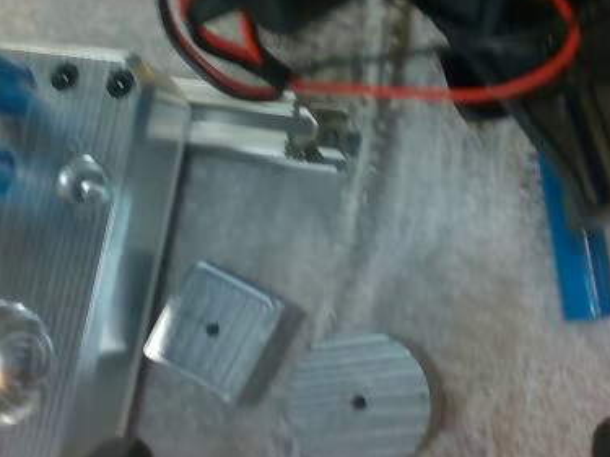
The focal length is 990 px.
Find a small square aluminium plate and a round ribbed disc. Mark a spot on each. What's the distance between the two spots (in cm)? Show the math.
Small square aluminium plate: at (218, 332), depth ≈ 34.8 cm
Round ribbed disc: at (360, 396), depth ≈ 33.1 cm
Offset in the image plane ≈ 5.3 cm
Depth offset = 34.8 - 33.1 = 1.7 cm
Straight-line distance = √(offset in the image plane² + depth offset²) = √(5.3² + 1.7²) = 5.6 cm
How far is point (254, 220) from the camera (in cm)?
38.3
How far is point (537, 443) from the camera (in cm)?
34.1
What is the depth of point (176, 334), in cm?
35.2
